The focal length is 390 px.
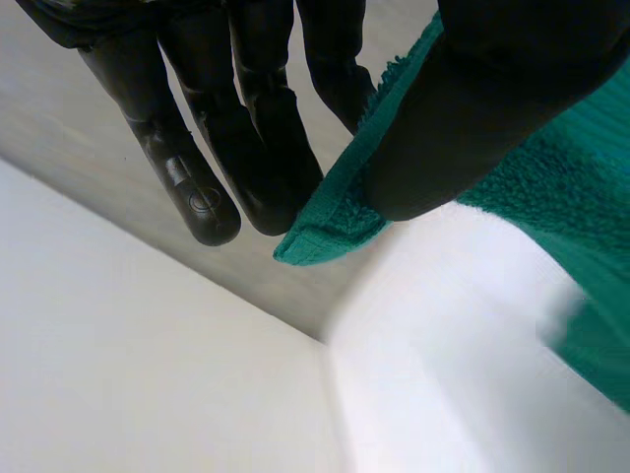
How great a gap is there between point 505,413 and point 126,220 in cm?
62.5

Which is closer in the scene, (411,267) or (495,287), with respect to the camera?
(495,287)

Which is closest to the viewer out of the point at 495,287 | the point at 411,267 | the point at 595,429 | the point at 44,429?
the point at 595,429

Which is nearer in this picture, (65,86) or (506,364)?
(506,364)

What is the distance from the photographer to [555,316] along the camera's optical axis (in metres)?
0.319

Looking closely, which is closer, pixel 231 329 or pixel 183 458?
pixel 183 458

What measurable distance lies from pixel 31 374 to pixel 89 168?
0.397m

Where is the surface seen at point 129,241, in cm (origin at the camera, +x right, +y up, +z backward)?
(-31.6, -0.4, -65.3)

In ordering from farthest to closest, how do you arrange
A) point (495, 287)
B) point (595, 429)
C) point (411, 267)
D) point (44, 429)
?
point (411, 267) > point (495, 287) > point (44, 429) > point (595, 429)

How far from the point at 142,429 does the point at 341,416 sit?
267mm

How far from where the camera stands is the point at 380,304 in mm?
597

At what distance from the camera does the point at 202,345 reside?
1.706 feet

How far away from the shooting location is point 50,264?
0.489m

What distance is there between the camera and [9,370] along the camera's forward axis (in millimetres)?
338

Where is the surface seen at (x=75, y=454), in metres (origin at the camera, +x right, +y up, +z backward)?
(-0.190, -0.170, -0.303)

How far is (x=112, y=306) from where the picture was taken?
0.486 meters

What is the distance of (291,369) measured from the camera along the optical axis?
1.969ft

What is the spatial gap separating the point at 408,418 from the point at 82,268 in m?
0.453

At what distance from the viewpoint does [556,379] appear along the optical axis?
291 mm

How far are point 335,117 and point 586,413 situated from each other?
537mm

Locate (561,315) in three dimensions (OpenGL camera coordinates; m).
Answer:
(0.201, -0.062, -0.314)

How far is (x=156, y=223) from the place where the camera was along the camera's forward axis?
0.676 metres

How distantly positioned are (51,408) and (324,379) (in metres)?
0.388
